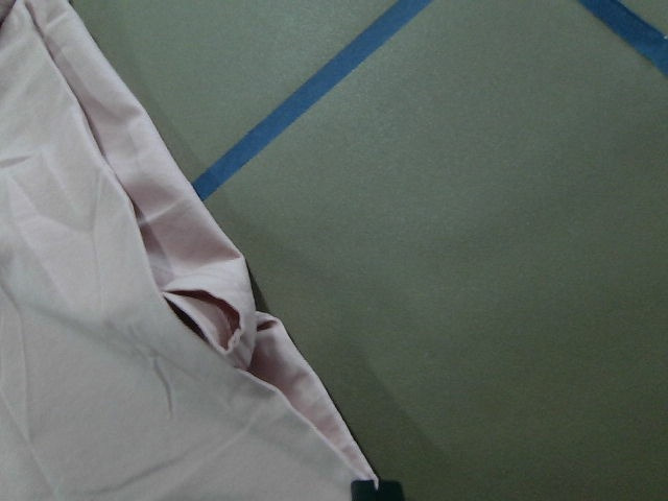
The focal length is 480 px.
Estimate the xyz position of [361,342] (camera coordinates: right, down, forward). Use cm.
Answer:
(1.0, 3.4, 17.5)

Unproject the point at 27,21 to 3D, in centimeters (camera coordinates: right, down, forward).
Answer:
(-14.8, -11.0, 23.1)

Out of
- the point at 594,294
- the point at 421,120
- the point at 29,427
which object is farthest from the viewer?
the point at 29,427

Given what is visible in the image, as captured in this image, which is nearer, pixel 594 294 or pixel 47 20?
pixel 594 294

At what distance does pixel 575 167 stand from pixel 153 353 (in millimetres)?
170

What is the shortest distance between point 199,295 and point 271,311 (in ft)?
0.090

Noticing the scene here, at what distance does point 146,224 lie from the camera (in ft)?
0.649

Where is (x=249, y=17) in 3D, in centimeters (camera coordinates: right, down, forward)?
(-3.7, -10.2, 21.1)

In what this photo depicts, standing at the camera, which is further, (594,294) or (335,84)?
(335,84)

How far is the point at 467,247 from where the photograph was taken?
17.1 centimetres

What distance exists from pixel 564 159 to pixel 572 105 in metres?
0.020

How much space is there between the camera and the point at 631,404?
0.150m

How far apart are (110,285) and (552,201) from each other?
172mm

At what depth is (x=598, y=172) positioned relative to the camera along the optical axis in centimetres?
16.4

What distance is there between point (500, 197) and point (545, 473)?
0.092m

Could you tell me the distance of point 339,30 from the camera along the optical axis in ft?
0.652

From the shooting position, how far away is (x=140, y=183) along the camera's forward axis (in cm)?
19.5

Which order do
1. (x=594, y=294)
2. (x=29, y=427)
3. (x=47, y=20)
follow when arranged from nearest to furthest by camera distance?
(x=594, y=294), (x=29, y=427), (x=47, y=20)

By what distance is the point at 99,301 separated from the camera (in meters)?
0.197

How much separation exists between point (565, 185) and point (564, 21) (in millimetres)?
62

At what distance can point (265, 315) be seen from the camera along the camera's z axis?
18.5cm

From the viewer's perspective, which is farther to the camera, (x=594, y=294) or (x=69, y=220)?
(x=69, y=220)

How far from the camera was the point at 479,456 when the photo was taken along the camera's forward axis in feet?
0.522
